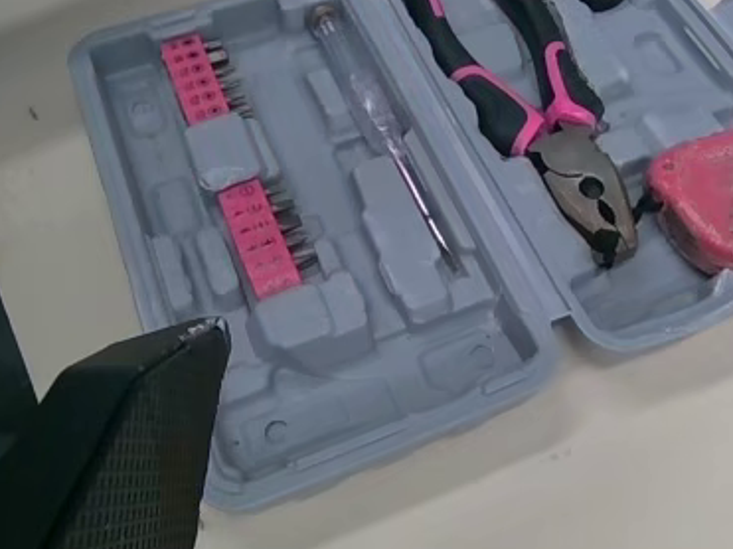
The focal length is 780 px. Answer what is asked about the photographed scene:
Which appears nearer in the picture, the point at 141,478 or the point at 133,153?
the point at 141,478

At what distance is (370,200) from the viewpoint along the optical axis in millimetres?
284

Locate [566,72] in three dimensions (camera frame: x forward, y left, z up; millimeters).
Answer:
(307, -80, 81)

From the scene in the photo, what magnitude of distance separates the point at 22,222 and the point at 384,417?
0.524ft

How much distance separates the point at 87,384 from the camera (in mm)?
76

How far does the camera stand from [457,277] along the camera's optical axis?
0.890 ft

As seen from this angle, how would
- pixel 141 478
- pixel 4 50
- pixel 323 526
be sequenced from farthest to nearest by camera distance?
1. pixel 4 50
2. pixel 323 526
3. pixel 141 478

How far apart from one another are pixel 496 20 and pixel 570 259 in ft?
0.42

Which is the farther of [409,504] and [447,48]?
[447,48]

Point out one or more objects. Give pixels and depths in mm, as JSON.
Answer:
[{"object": "pliers", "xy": [524, 107], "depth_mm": 298}, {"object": "thin screwdriver", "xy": [386, 137], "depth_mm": 300}, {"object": "pink bit strip", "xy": [257, 241], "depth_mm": 275}]

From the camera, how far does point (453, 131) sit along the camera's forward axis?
0.30m

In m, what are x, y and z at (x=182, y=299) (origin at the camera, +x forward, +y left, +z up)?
(0.266, 0.062, -0.009)

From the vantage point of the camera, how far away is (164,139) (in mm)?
306

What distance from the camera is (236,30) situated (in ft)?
1.09

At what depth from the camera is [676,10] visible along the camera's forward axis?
0.33 metres

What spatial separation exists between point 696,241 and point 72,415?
0.805ft

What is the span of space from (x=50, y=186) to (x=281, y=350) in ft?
0.41

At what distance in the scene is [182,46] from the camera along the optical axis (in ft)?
1.06
